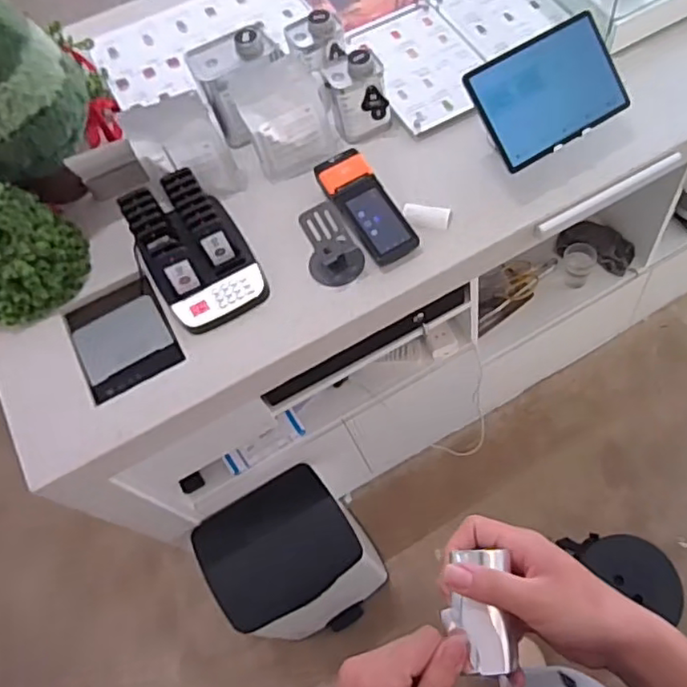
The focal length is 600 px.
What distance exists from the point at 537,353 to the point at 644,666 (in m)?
1.15

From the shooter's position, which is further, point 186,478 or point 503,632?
point 186,478

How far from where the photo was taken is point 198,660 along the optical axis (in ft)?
4.52

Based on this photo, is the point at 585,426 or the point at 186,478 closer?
the point at 186,478

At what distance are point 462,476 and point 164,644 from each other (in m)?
0.78

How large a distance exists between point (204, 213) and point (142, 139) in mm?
149

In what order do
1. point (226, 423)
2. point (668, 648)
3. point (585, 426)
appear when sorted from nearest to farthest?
point (668, 648)
point (226, 423)
point (585, 426)

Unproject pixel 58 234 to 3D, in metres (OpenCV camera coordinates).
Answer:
(-0.417, -0.160, 1.009)

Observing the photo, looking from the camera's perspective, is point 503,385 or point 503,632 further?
point 503,385

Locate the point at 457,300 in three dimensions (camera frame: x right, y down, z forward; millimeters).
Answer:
(205, -75, 1047)

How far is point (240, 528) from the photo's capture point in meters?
1.19

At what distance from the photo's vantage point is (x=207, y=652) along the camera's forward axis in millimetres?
1377

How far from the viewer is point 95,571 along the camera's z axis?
60.59 inches

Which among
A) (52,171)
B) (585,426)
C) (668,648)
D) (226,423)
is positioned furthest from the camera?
(585,426)

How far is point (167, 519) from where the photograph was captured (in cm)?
113.3

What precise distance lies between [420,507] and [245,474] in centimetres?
51.2

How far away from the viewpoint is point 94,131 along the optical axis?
1.15 metres

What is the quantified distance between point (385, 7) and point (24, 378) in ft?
2.96

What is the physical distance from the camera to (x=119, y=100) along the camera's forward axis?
3.834ft

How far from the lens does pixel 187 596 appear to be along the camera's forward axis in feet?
4.74

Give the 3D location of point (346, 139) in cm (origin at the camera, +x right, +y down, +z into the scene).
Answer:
(1.4, -34.6, 106.4)

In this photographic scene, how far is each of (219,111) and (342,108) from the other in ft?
0.66

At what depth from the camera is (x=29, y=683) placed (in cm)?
144.7
